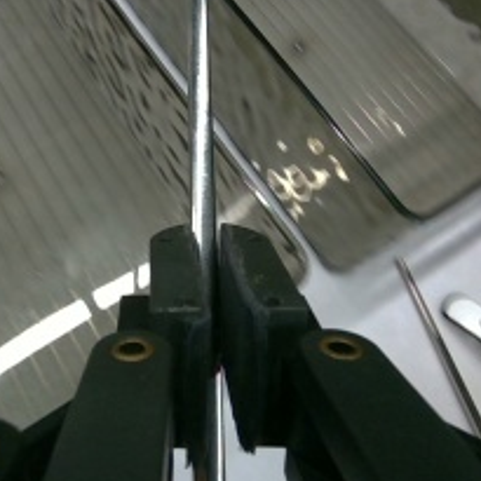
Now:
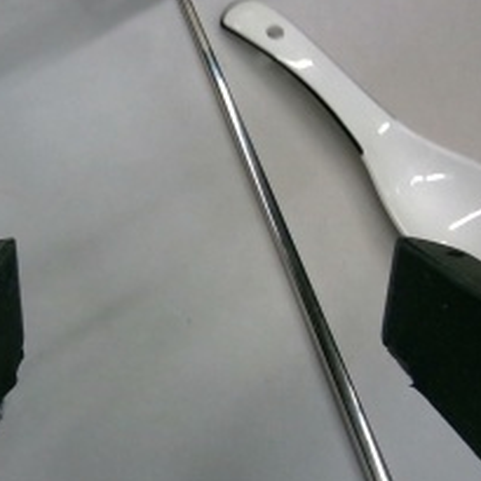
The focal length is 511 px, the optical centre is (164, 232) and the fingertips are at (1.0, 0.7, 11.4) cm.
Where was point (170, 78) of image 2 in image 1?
[412, 353]
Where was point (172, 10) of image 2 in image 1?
[407, 301]
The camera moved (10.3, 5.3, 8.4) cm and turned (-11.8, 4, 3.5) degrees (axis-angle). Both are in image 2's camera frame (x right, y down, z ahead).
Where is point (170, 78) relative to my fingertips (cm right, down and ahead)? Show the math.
Same point in image 1: (412, 353)
Lens distortion: small
Corrected for the turn = (412, 353) rotated by (11.8, -4, -3.5) degrees = (367, 230)
Parallax in x = 367 − 170 = 197 px
Pixels from centre = 367 − 164 = 203 px
Depth = (focal length × move right − pixels from centre × move ahead) ÷ parallax = (511 × 10.3 − 203 × 8.4) ÷ 197 = (5263.3 − 1705.2) ÷ 197 = 3558.1 ÷ 197 = 18.1 cm
Right of the camera = (x − centre x) × depth ÷ focal length = (170 − 164) × 18.1 ÷ 511 = 0.2 cm
Down from the camera = (y − centre y) × depth ÷ focal length = (78 − 232) × 18.1 ÷ 511 = -5.5 cm
From the fingertips = (right, down, depth) − fingertips = (0.2, -5.5, 18.1) − (1.0, 0.7, 11.4) = (-0.8, -6.2, 6.7) cm
If I closed now, would that point be between the fingertips? no
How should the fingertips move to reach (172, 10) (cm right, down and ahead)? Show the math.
Same point in image 1: (407, 301)
Lens distortion: small
Corrected for the turn = (407, 301) rotated by (11.8, -4, -3.5) degrees = (364, 181)
Parallax in x = 364 − 172 = 192 px
Pixels from centre = 364 − 164 = 200 px
Depth = (focal length × move right − pixels from centre × move ahead) ÷ parallax = (511 × 10.3 − 200 × 8.4) ÷ 192 = (5263.3 − 1680) ÷ 192 = 3583.3 ÷ 192 = 18.7 cm
Right of the camera = (x − centre x) × depth ÷ focal length = (172 − 164) × 18.7 ÷ 511 = 0.3 cm
Down from the camera = (y − centre y) × depth ÷ focal length = (10 − 232) × 18.7 ÷ 511 = -8.1 cm
From the fingertips = (right, down, depth) − fingertips = (0.3, -8.1, 18.7) − (1.0, 0.7, 11.4) = (-0.7, -8.8, 7.3) cm
If I closed now, would that point be between the fingertips? no
